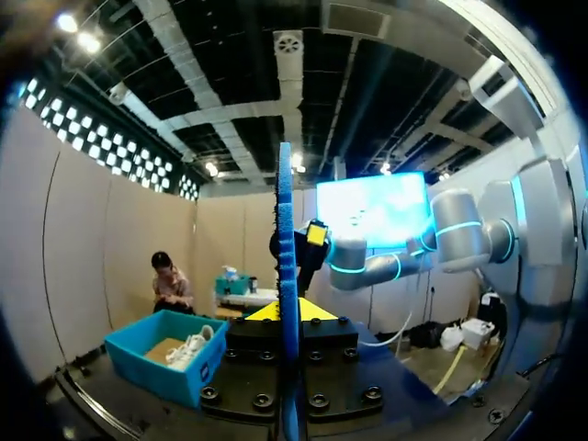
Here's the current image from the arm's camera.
1. Compute the depth of pixel (338, 186) in camera coordinates.
approx. 1.75 m
2. the depth at pixel (394, 133)?
approx. 4.96 m
3. Checking: how far is pixel (363, 134) from my camera right now?
approx. 5.22 m
4. Is pixel (191, 75) less than 5.7 m out from the lens? Write 1 for yes and 0 for no.
1
5. What distance is there between pixel (191, 75) and pixel (161, 200)?
approx. 3.25 m
6. Guess how far pixel (146, 119) is from the lens.
approx. 3.97 m
7. Next, the distance between pixel (338, 186) and pixel (146, 119).
approx. 6.00 m
